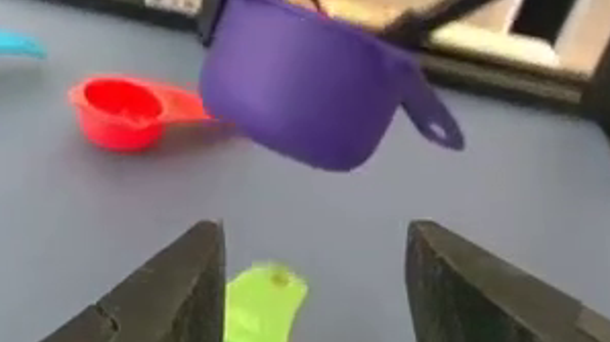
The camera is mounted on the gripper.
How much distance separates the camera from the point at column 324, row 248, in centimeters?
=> 40.9 cm.
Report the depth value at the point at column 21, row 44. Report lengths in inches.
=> 18.6 in.
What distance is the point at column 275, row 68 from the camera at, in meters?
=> 0.201 m.
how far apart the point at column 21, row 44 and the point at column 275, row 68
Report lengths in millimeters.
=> 345 mm.
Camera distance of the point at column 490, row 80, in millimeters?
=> 626 mm.
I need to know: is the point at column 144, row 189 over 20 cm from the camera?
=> Yes.
